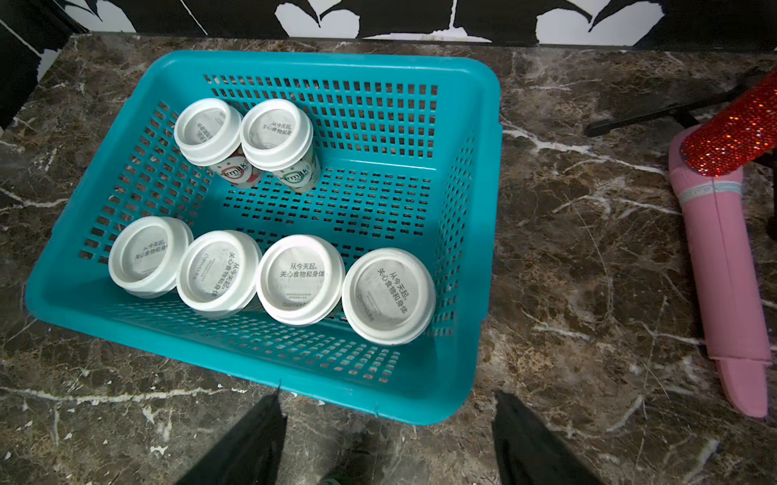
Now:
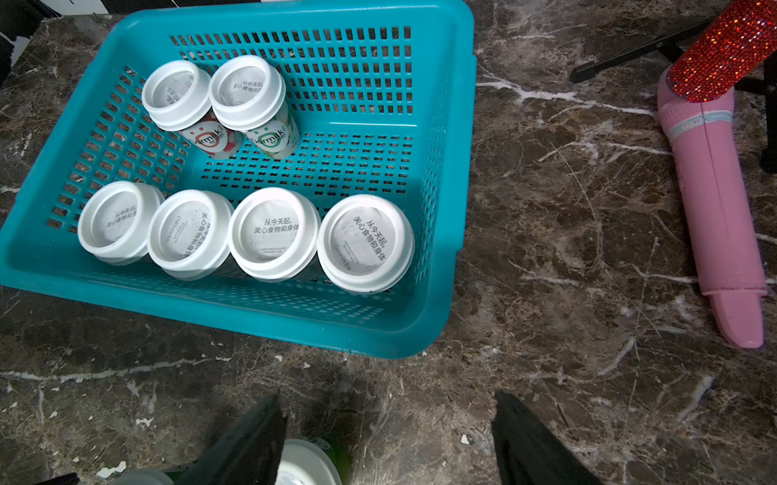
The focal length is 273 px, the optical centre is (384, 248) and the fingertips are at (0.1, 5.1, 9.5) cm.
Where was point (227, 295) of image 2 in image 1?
[252, 338]
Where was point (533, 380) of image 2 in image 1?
[544, 432]
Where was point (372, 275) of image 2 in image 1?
[396, 330]
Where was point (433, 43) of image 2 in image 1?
[459, 103]
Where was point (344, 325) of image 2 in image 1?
[371, 387]
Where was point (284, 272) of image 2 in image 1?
[308, 319]
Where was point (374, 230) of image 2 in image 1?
[396, 282]
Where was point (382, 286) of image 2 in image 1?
[403, 340]
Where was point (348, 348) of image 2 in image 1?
[375, 411]
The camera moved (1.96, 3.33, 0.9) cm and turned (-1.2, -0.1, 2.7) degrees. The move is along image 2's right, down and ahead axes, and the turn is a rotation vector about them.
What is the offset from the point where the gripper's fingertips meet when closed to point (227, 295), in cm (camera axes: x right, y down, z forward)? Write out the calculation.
In image 1: (252, 338)
Lens distortion: small, but non-square pixels can throw off triangulation
Depth ≈ 20.2 cm
Right of the camera ≈ -11.6 cm
Down from the camera ≈ 3.2 cm
From the fingertips = (right, down, depth) − fingertips = (-11.6, 3.2, 20.2) − (0.1, 5.1, 9.5) = (-11.7, -1.9, 10.7) cm
If I closed now, would that point be between the fingertips? no
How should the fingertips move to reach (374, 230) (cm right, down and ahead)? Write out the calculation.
In image 1: (396, 282)
Lens distortion: small, but non-square pixels can throw off triangulation
Depth ≈ 21.1 cm
Right of the camera = (x − centre x) × depth ÷ focal length = (374 − 384) × 21.1 ÷ 273 = -0.8 cm
Down from the camera = (y − centre y) × depth ÷ focal length = (230 − 248) × 21.1 ÷ 273 = -1.4 cm
From the fingertips = (right, down, depth) − fingertips = (-0.8, -1.4, 21.1) − (0.1, 5.1, 9.5) = (-0.9, -6.5, 11.6) cm
If I closed now, would that point be between the fingertips? no
